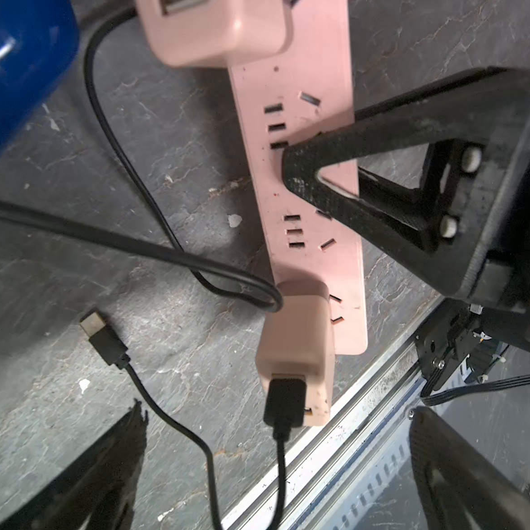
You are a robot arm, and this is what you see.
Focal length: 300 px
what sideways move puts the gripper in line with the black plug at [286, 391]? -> Right by 0.3 cm
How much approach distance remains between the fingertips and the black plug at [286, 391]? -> Approx. 1.4 cm
